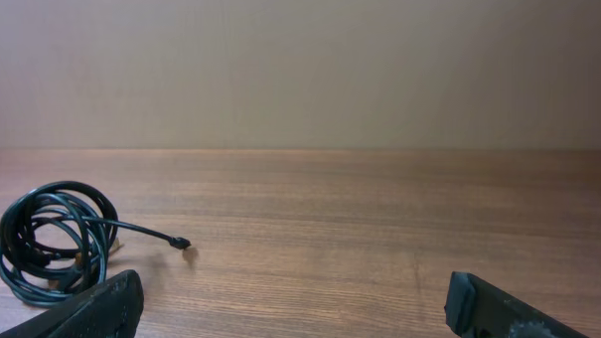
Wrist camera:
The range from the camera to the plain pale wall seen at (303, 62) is fifty-six centimetres.
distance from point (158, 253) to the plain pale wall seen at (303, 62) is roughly thirty-eight centimetres
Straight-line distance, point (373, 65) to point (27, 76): sixty-seven centimetres.
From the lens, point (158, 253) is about thirty-eight centimetres away.
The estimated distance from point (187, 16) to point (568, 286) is sixty-three centimetres.
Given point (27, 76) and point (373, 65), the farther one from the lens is point (27, 76).
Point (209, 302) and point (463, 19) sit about fifty-three centimetres from each other.
